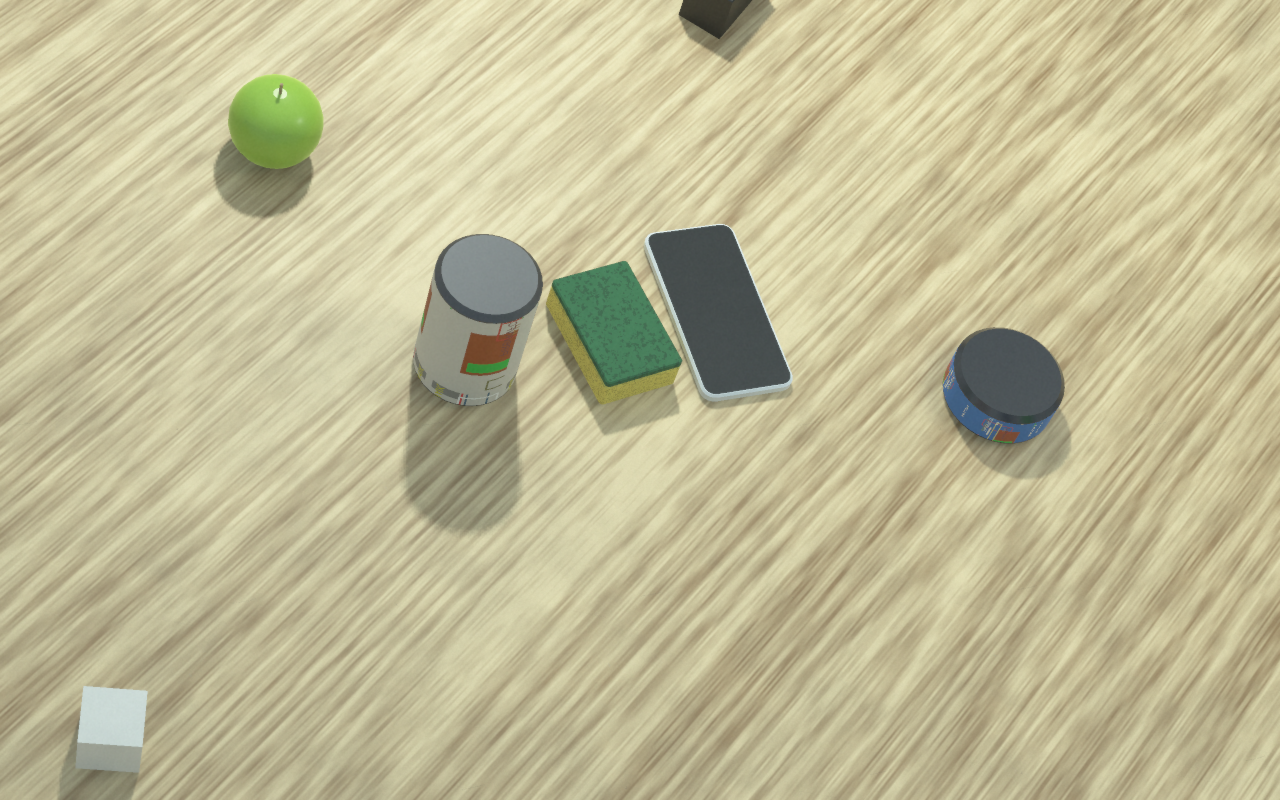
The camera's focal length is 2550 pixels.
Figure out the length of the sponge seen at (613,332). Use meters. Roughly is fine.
0.1
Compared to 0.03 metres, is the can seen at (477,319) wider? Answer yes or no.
Yes.
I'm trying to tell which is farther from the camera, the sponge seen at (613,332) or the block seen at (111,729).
sponge
